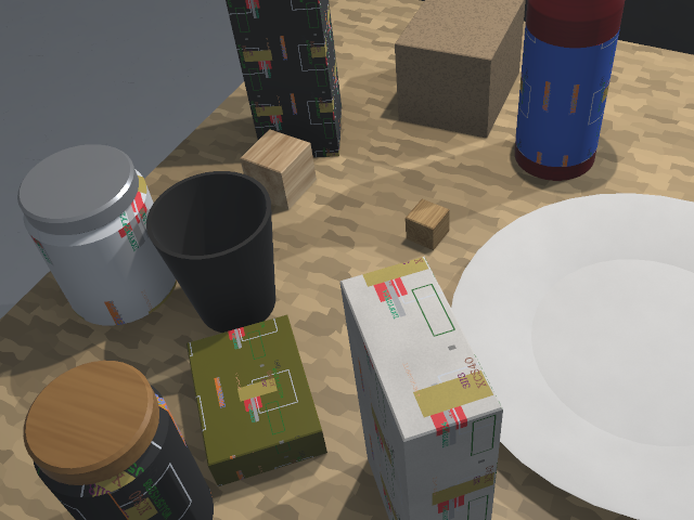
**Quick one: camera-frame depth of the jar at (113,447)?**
35.3 centimeters

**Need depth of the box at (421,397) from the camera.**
30.4 centimeters

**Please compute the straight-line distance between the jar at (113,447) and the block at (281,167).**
30.4 centimeters

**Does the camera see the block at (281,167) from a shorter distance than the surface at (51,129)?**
Yes

